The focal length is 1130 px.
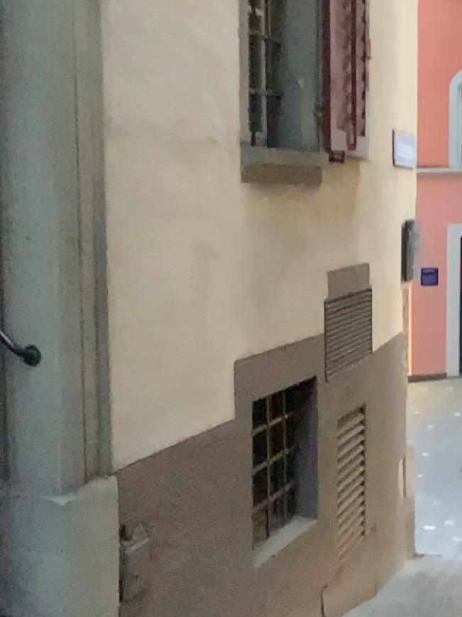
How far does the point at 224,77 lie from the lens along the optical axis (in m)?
4.34

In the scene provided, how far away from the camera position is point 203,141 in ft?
13.6

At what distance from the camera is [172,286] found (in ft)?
12.9

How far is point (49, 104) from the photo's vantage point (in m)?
3.21

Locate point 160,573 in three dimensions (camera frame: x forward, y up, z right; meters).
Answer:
(3.88, -0.91, -0.24)

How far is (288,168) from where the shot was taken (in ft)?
16.1

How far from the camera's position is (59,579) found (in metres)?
3.34

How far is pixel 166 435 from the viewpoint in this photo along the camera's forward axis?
3.92 meters

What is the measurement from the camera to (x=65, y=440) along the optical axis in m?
3.30

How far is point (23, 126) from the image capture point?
3247mm
